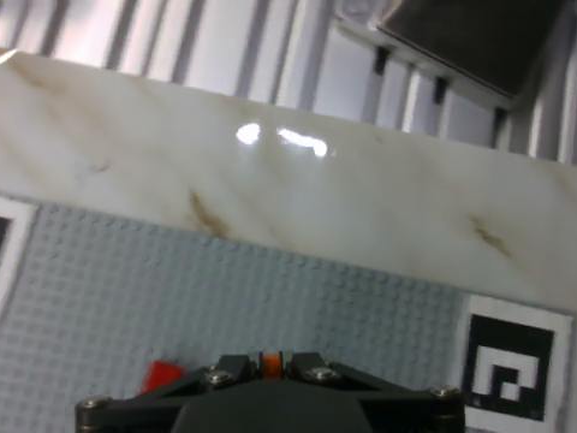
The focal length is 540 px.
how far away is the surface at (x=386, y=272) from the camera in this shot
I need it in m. around 0.317 m
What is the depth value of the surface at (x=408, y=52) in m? around 0.338 m
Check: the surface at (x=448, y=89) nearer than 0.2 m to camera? no
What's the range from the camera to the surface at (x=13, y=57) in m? around 0.322 m
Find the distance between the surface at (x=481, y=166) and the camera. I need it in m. around 0.335 m
